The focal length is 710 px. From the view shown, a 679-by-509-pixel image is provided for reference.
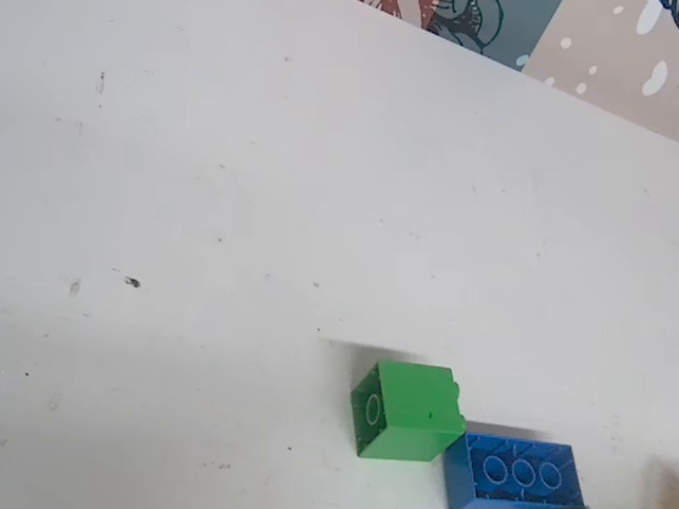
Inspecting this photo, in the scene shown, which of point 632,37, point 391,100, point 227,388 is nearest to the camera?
point 227,388

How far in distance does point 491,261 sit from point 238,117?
0.163 meters

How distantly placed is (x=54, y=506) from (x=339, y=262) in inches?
7.10

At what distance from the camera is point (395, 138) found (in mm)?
455

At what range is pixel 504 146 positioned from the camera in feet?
1.643

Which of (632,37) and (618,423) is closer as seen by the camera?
(618,423)

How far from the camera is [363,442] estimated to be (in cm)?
31.1

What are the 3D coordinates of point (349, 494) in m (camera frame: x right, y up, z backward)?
(0.005, -0.099, -0.301)

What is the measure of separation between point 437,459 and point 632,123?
42.0cm

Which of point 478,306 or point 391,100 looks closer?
point 478,306

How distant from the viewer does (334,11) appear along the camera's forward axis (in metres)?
0.503

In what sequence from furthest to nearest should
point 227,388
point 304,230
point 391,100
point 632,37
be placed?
point 632,37, point 391,100, point 304,230, point 227,388

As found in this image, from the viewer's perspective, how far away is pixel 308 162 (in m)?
0.412

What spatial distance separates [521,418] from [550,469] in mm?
41

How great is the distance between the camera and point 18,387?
0.903ft

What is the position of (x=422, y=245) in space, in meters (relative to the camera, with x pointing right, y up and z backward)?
(0.049, 0.003, -0.411)

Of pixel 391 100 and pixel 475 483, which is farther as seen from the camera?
pixel 391 100

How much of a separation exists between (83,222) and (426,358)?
0.564 ft

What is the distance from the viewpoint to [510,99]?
53.6 cm

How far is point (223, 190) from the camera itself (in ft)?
1.228

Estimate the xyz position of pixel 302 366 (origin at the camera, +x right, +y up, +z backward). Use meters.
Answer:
(-0.016, -0.050, -0.331)

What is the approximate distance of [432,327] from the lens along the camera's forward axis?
377 millimetres

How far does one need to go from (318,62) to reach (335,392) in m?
0.215
